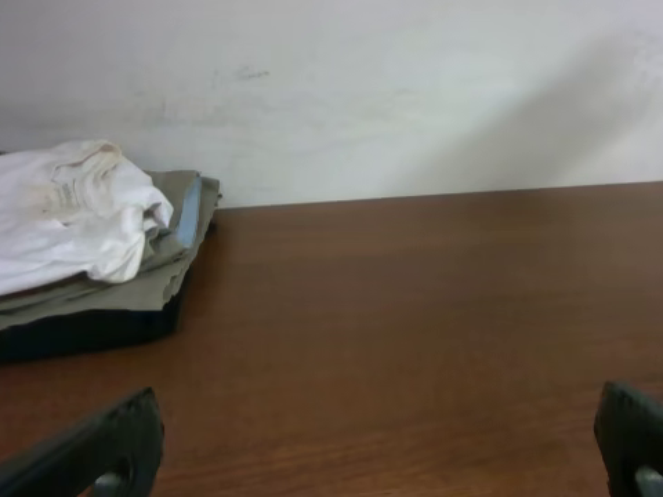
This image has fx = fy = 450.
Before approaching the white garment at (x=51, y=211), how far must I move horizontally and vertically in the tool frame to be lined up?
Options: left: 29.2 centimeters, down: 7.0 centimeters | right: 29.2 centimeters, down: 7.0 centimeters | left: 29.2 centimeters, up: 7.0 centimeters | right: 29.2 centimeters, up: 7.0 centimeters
left: 29.2 centimeters, down: 7.0 centimeters

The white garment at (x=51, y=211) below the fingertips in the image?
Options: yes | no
no

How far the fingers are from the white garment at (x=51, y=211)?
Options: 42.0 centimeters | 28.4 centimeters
42.0 centimeters

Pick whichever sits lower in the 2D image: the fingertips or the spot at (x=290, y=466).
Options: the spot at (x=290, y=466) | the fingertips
the spot at (x=290, y=466)

